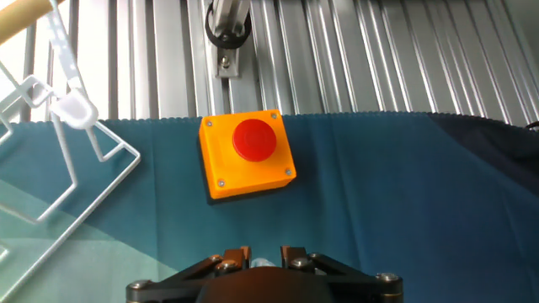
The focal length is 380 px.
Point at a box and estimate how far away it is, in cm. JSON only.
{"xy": [247, 155], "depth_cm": 32.5}
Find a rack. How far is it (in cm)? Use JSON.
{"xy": [76, 111], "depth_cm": 22.4}
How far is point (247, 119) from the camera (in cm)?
33.2
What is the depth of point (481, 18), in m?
0.583
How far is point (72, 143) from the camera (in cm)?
36.7
